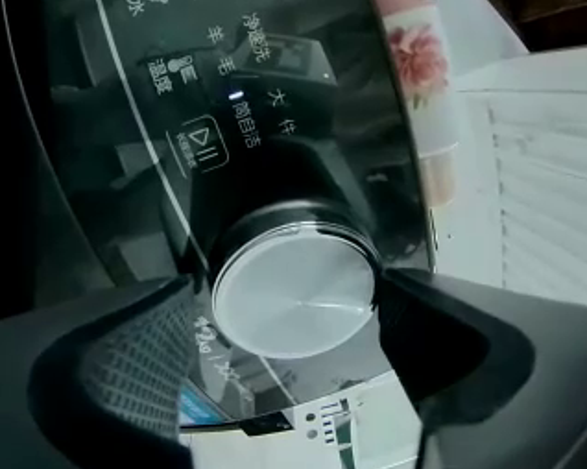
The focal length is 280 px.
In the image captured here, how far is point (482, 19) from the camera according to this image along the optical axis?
3.778 ft

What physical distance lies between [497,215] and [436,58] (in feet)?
10.327

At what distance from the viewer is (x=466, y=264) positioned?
3461 mm

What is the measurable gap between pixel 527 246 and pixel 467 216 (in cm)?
82.1

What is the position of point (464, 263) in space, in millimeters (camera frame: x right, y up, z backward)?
(2225, -479, -3505)

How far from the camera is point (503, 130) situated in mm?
1971

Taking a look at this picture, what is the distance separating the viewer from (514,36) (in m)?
1.193

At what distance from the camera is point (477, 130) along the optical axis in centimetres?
209.3

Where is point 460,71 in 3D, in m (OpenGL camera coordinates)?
(1.066, 0.934, -1.372)

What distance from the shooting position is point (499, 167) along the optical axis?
224.2 cm

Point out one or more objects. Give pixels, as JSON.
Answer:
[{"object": "silver round dial", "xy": [294, 296]}]

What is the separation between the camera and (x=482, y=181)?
2366 mm

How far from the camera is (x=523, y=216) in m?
2.194
